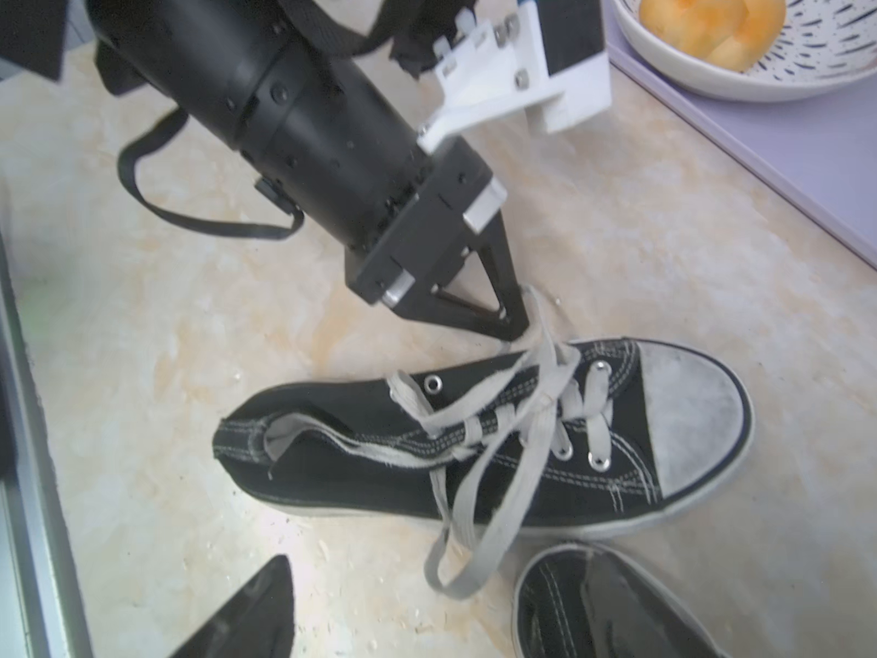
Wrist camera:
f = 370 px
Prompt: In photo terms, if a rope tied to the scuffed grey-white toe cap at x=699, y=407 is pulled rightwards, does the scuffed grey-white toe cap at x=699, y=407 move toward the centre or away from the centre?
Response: away from the centre

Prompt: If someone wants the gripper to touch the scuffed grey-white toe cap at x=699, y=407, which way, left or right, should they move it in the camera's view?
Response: right

